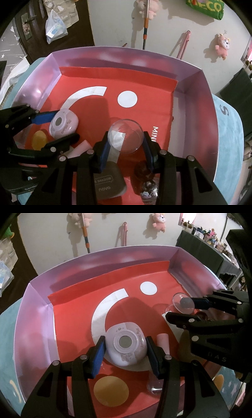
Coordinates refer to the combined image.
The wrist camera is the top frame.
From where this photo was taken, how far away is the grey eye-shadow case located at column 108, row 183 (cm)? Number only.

8.4

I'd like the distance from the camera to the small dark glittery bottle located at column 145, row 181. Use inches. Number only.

3.3

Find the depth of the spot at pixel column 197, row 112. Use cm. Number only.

10.7

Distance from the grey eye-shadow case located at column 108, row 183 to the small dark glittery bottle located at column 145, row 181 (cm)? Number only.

4.2

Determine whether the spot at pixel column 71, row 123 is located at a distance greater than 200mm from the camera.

no

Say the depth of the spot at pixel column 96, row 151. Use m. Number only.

0.080

